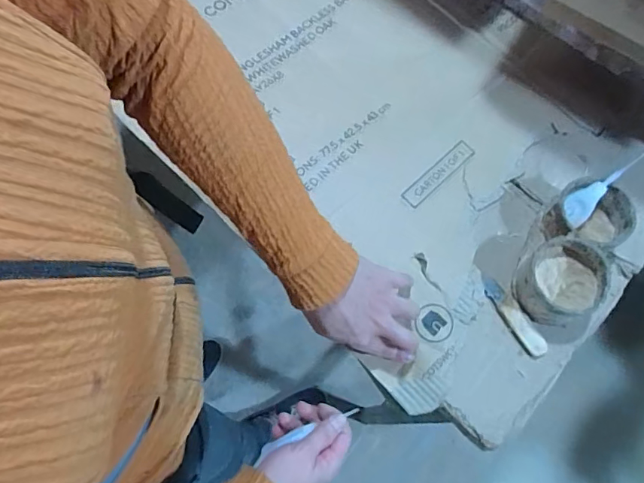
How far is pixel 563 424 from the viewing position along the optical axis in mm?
1262

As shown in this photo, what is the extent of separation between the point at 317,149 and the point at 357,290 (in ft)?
0.65

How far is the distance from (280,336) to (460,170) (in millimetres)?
925

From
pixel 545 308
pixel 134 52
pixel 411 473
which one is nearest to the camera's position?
pixel 134 52

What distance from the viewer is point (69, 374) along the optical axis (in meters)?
0.20

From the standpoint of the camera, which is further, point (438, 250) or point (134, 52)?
point (438, 250)

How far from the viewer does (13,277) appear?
176 millimetres

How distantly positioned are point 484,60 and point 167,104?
1.500ft

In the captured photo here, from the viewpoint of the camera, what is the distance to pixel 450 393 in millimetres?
470

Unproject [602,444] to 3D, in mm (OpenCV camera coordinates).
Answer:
(769, 555, 1241)

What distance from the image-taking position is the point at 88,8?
9.80 inches

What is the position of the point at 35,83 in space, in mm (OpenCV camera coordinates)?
(-108, -60, 192)

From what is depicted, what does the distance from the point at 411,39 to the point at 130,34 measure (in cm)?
43.6

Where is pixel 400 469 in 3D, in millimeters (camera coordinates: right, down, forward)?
(213, 615, 1251)

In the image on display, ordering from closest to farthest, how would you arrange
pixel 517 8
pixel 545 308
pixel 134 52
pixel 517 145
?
1. pixel 134 52
2. pixel 545 308
3. pixel 517 145
4. pixel 517 8

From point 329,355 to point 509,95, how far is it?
90.9 cm

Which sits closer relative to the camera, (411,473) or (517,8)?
(517,8)

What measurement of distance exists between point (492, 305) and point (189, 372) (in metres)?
0.31

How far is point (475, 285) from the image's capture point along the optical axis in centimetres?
50.4

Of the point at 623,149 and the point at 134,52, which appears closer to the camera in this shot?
the point at 134,52

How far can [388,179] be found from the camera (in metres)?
0.54

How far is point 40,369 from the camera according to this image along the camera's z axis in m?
0.19

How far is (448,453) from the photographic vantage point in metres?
1.25
